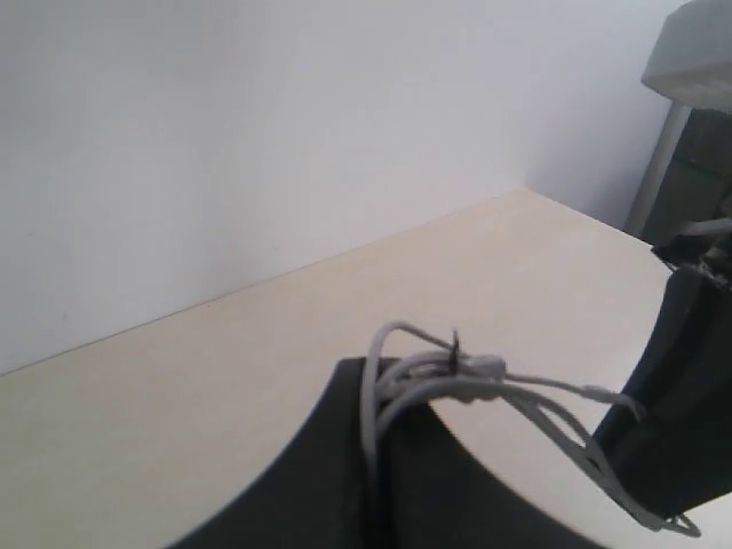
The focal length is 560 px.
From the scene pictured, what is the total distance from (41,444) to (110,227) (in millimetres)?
205

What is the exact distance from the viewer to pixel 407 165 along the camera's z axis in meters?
0.80

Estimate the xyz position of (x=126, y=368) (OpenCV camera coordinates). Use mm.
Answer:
(-245, 124, 586)

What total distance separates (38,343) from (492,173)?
2.320ft

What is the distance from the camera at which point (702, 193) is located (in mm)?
3006

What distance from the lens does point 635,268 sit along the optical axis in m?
0.85

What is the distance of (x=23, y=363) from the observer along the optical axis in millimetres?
572

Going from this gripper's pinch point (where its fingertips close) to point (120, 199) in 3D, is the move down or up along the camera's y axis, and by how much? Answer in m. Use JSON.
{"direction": "up", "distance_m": 0.080}

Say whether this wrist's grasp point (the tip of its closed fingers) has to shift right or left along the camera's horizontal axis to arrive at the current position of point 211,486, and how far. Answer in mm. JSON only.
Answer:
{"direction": "left", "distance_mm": 130}

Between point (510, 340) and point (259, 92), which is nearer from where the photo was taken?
point (259, 92)

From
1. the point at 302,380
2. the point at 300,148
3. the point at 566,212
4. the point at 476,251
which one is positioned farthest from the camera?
the point at 566,212

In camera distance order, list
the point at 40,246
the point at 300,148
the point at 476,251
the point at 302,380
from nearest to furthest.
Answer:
the point at 40,246 < the point at 302,380 < the point at 300,148 < the point at 476,251

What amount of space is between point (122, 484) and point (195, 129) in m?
0.33

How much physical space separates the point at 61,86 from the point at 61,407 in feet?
0.96

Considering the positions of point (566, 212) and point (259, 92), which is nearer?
point (259, 92)

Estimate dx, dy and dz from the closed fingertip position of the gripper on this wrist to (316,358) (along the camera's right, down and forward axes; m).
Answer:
(-0.054, 0.089, 0.501)

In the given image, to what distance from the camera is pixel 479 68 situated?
0.80 meters

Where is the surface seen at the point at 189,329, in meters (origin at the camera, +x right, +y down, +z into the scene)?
(-0.199, 0.093, 0.645)

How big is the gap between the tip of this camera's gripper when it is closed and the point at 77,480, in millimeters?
455

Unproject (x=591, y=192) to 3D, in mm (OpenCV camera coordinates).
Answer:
(512, -126, 1272)

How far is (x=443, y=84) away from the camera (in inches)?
30.25

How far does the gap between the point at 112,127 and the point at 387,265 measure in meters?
0.41

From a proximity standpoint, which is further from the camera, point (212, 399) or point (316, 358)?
point (316, 358)

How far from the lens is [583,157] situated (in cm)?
115.4

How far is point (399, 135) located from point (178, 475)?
19.30 inches

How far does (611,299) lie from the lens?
76.8cm

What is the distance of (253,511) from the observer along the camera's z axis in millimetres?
66
